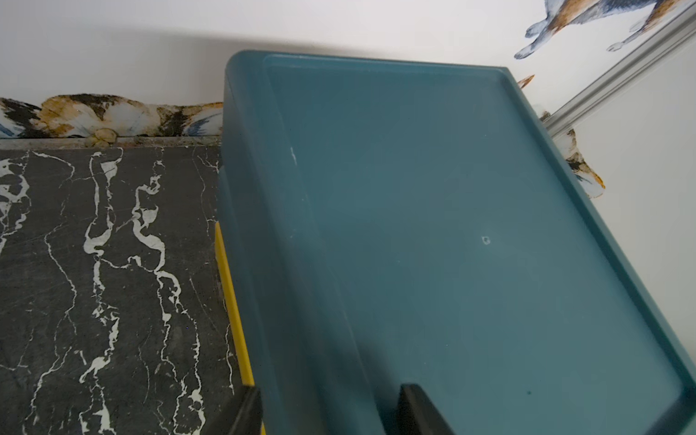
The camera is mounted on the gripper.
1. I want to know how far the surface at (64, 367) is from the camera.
0.224 meters.
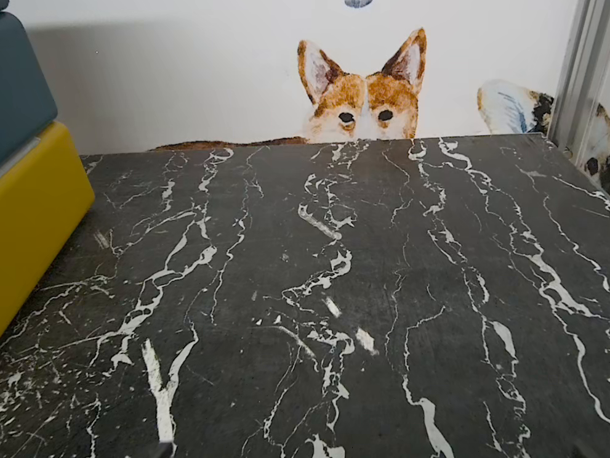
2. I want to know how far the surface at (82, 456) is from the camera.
0.226 meters.
